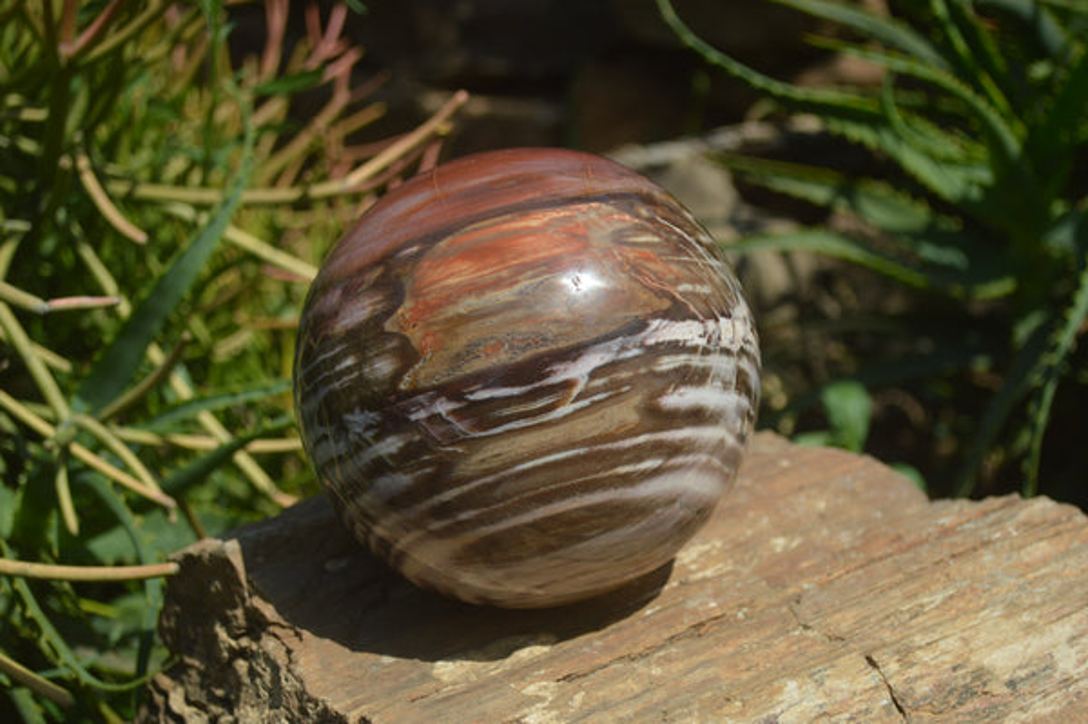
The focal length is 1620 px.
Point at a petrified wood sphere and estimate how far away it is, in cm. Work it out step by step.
Pixel: (524, 378)
Opposite edges: (307, 447), (746, 305)
Size in pixels = √((746 − 307)² + (447 − 305)²) = 461 px
Actual size ≈ 11.4 cm
Distance = focal length × actual size / size in pixels = 1620 × 11.4 / 461 = 40.1 cm
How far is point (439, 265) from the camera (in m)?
0.398
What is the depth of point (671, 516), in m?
0.412
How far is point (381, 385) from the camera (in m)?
0.399
